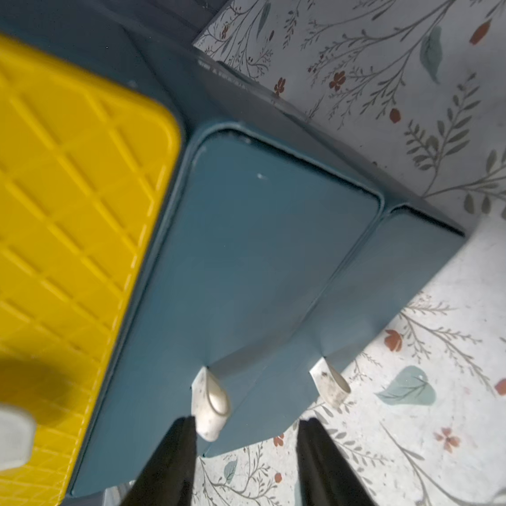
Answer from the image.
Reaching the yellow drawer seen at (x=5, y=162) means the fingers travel 2 inches to the left, 3 inches up and 0 inches back.
